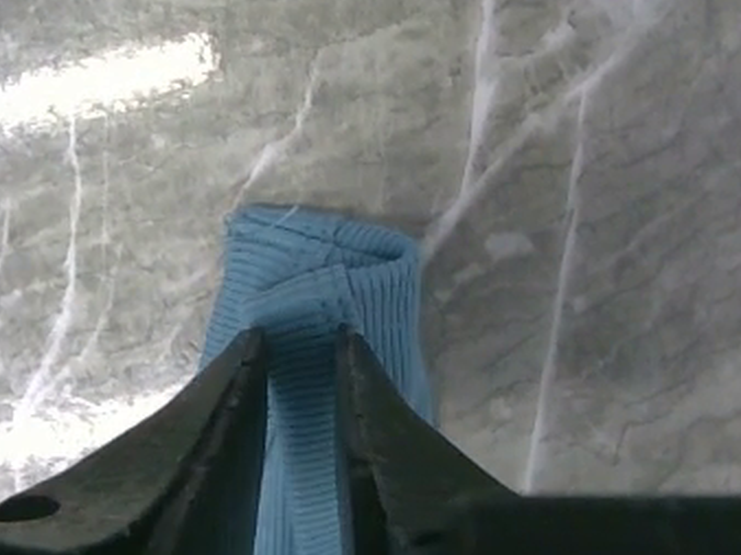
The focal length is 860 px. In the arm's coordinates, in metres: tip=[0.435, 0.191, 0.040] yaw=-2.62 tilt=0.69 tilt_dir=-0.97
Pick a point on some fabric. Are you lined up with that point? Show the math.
Fabric: at (308, 273)
Going straight down, the gripper lands at: (304, 336)
Error right in the picture ~ 0.001 m
Error up in the picture ~ 0.011 m
Picture right, in the arm's axes = (cos(yaw), sin(yaw)) = (cos(-2.62), sin(-2.62)) = (-0.867, -0.498)
Picture up, in the arm's axes = (-sin(yaw), cos(yaw)) = (0.498, -0.867)
Move = error right * picture right + error up * picture up = 0.001 * (-0.867, -0.498) + 0.011 * (0.498, -0.867) = (0.005, -0.010) m
Target = tip + move = (0.435, 0.191) + (0.005, -0.010) = (0.440, 0.181) m
Distance to move = sqrt(0.005**2 + (-0.010)**2) = 0.011 m
Lined up (within 0.02 m)? 0.011 < 0.02, so yes
